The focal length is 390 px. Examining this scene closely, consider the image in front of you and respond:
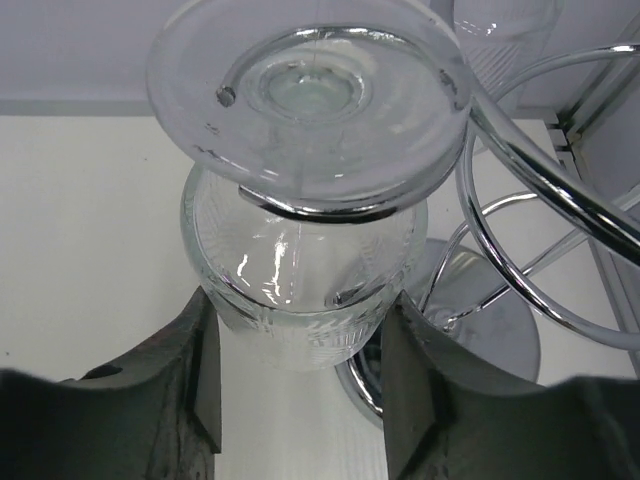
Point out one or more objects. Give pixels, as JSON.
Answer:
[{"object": "silver wine glass rack", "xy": [545, 215]}]

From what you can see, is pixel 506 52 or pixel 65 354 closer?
pixel 65 354

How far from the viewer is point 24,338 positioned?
0.272 metres

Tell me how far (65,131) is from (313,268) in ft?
1.147

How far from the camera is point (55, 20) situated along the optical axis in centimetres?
32.2

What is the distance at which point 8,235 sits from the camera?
1.007 ft

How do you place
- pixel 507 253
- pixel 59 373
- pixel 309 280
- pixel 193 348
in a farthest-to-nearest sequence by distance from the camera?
pixel 507 253, pixel 59 373, pixel 309 280, pixel 193 348

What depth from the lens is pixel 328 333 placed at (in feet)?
0.409

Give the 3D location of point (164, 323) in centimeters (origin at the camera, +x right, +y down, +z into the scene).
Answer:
(-11.2, 5.8, 28.1)

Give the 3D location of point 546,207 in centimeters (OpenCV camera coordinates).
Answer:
(19.7, -3.1, 33.9)

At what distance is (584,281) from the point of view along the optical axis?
12.15 inches

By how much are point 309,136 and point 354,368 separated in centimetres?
21.1

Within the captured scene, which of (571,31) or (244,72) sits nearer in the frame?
(244,72)

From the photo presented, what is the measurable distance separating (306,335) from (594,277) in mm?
293

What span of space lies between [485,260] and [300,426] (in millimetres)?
181

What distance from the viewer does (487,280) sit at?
0.944 feet

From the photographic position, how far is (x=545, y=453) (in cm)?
4.0

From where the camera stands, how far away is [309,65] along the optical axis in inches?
3.87
